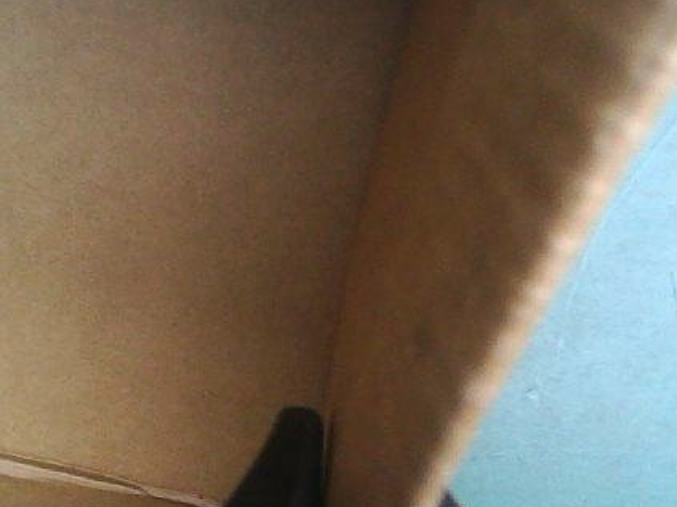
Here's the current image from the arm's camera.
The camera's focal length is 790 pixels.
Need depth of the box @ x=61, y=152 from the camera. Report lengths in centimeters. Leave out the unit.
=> 19
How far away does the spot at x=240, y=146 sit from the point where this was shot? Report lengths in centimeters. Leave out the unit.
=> 19
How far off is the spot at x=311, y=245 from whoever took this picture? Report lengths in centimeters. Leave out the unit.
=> 20
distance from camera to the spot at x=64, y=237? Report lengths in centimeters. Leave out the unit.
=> 20
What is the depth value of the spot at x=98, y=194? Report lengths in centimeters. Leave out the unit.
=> 19
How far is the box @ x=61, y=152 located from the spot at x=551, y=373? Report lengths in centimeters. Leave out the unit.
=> 14
